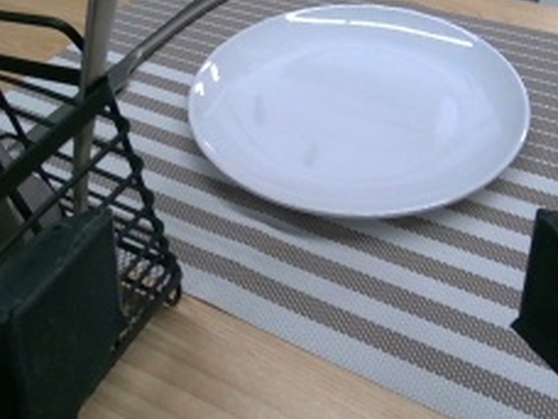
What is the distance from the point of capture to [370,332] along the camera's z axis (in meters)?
0.238

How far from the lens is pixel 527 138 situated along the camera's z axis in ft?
1.024

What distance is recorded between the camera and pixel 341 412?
0.707 ft

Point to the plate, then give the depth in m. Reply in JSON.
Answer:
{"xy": [360, 104], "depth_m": 0.336}

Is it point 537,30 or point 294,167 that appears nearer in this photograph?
point 294,167

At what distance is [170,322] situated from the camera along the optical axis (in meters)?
0.247

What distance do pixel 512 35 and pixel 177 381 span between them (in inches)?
12.99

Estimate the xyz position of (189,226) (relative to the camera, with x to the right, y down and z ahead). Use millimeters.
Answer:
(-47, 9, 283)

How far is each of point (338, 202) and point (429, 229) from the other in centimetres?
4.8

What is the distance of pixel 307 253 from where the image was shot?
267mm

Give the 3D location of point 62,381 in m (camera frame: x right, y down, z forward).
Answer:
(-0.030, 0.023, 0.072)

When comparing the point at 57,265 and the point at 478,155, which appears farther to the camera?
the point at 478,155

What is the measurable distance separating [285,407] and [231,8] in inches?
12.97

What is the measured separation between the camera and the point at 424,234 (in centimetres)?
27.0

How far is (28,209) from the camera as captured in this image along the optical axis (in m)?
0.189

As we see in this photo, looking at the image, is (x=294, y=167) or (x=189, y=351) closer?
(x=189, y=351)

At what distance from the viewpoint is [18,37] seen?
1.390 feet

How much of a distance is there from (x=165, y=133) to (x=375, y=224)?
0.477 feet
